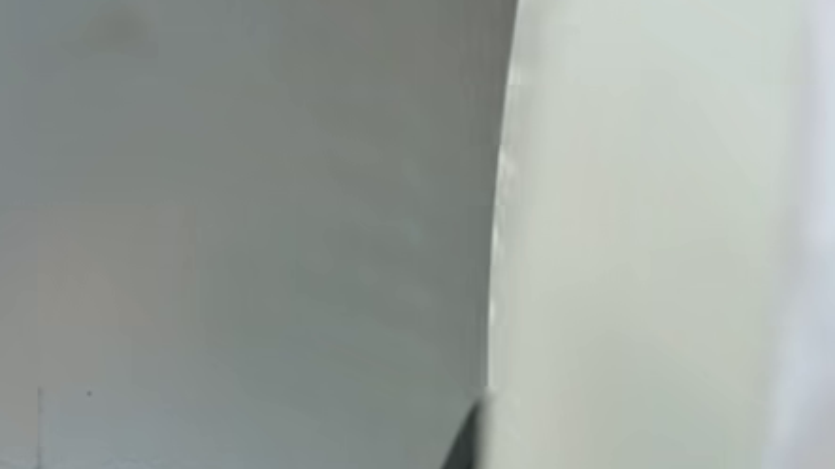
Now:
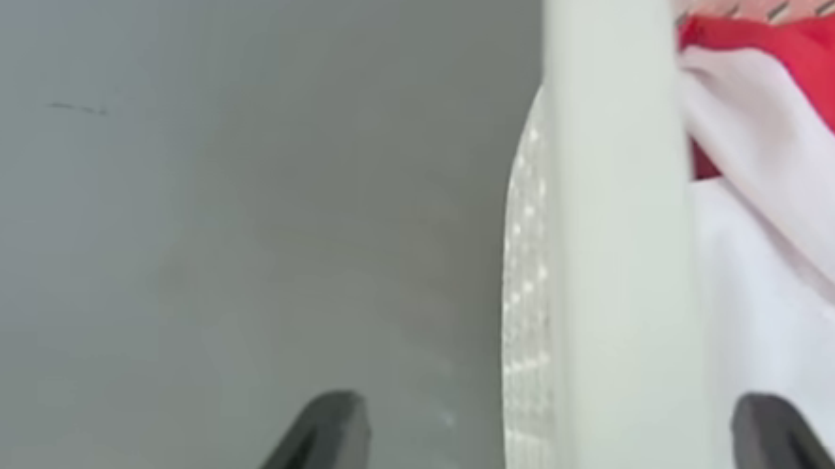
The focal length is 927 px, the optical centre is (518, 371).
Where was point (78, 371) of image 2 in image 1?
[0, 70]
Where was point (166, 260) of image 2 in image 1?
out of view
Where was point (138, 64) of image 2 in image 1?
out of view
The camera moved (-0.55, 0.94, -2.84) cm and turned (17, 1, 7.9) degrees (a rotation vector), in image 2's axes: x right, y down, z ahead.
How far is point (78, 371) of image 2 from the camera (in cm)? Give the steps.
Same point in image 1: (0, 70)
Lens distortion: small
Corrected for the turn = (0, 70) rotated by (-17, -1, -7.9) degrees = (-18, 424)
Disparity in x = -18 - 78 = -96 px
Pixels from centre = -18 - 518 = -536 px
Depth = (focal length * move right - pixels from centre * move ahead) / disparity = (927 * (-0.55) - (-536) * (-2.84)) / (-96) = (-509.85 - 1522.24) / (-96) = -2032.09 / (-96) = 21.2 cm
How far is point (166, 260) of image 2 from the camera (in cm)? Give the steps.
Same point in image 1: out of view, so can't triangulate
Depth: about 21.1 cm
